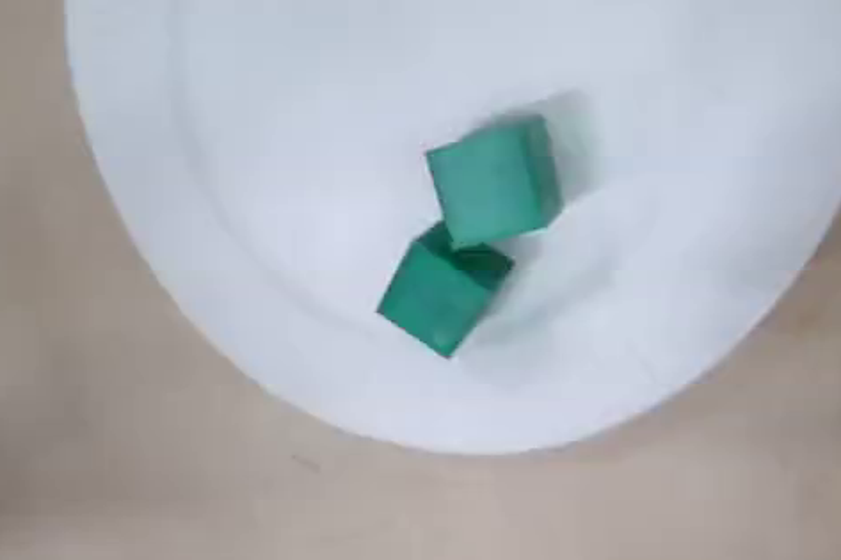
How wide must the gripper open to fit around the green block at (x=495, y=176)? 2.7 cm.
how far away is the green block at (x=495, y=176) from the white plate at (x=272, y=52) 7.0 cm.
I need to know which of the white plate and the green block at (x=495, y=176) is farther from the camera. The white plate.
